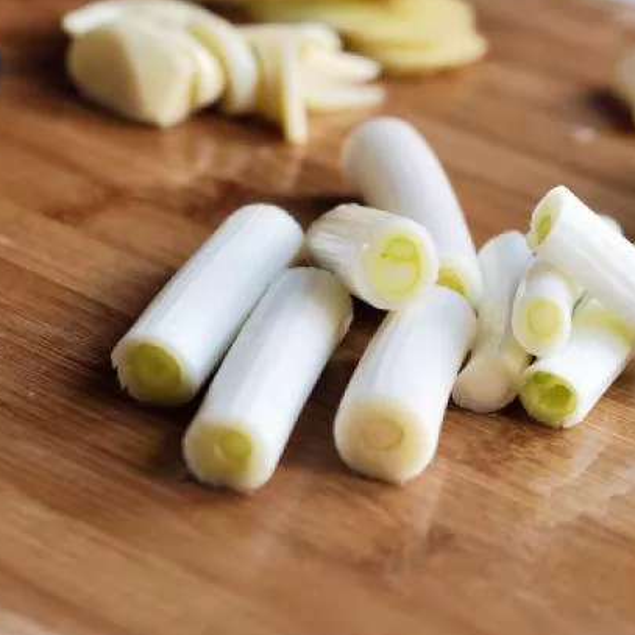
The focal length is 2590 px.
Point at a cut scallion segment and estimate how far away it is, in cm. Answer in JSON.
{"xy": [267, 381], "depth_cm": 38.7}
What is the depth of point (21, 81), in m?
0.483
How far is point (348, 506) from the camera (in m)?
0.380
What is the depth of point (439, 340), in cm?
39.8
